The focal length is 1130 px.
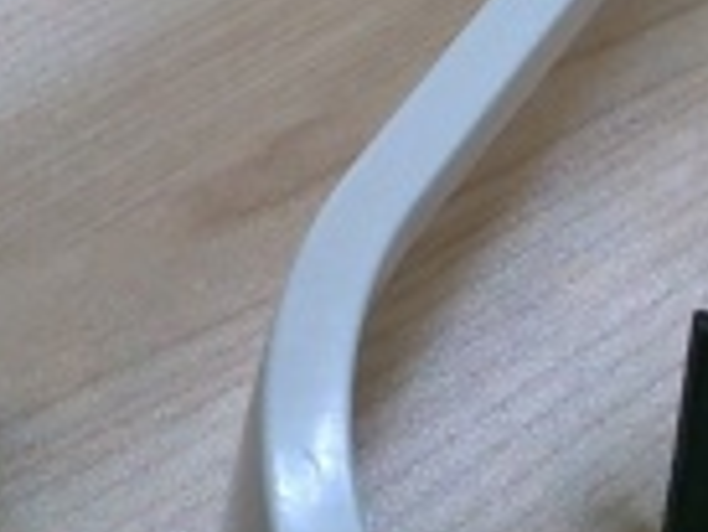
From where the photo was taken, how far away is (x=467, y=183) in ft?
0.425

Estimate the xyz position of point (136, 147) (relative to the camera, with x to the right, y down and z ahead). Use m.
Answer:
(-0.025, -0.014, 0.128)

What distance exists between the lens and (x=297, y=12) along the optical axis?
5.55 inches

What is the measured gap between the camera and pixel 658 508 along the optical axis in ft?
0.367

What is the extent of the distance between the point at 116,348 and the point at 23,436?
0.013 metres

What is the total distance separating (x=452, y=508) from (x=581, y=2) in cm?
4.8

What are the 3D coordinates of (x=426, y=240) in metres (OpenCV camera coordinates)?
(0.007, -0.003, 0.125)

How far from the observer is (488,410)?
115 millimetres

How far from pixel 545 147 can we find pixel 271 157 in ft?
0.104

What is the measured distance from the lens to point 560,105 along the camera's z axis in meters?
0.137

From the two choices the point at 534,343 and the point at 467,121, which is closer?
the point at 467,121

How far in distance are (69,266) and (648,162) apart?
0.067 metres

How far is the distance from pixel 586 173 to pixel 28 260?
0.063 m

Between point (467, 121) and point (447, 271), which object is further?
point (447, 271)

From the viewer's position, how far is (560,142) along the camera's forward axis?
134 millimetres

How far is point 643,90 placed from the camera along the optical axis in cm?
14.0

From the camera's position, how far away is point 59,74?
0.132 m

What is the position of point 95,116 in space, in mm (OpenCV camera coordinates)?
(-30, -17, 129)

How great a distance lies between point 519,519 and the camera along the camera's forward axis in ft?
0.359

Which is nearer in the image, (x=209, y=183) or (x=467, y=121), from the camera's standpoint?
(x=467, y=121)

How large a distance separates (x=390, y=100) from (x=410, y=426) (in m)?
0.042
